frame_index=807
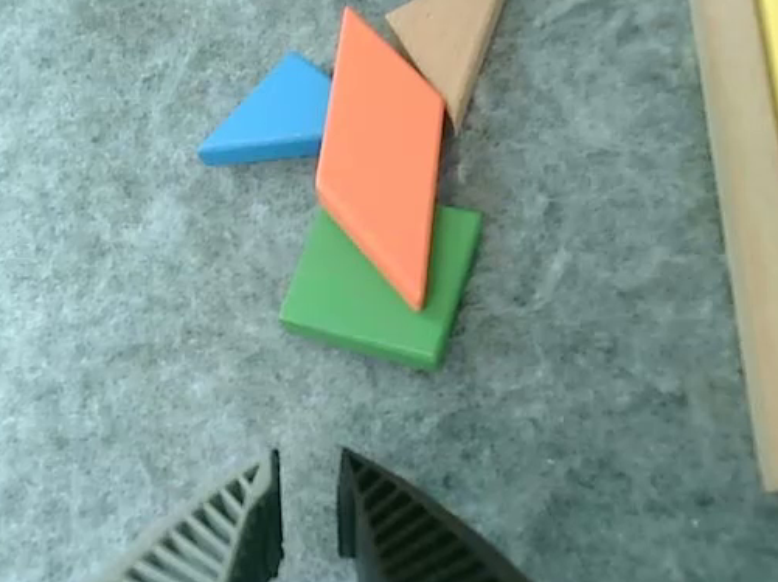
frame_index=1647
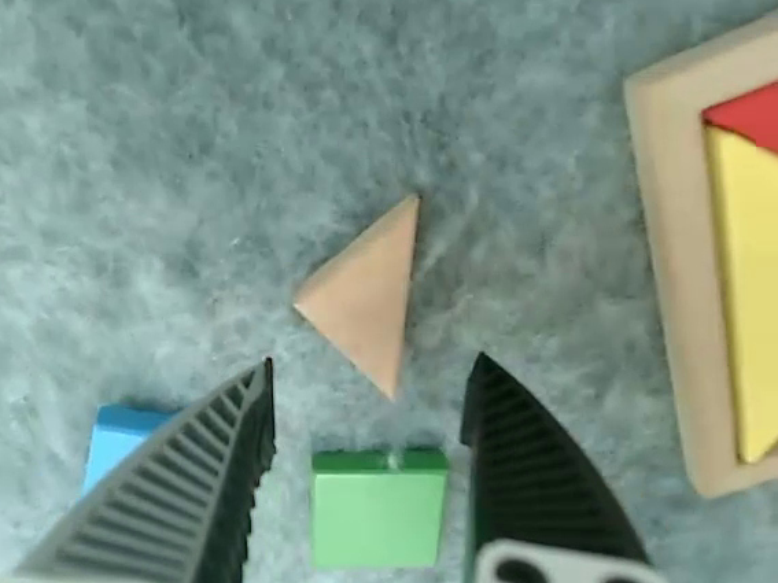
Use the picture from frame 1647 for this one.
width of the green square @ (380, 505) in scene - 34 mm.
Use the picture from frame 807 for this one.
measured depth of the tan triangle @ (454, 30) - 151 mm.
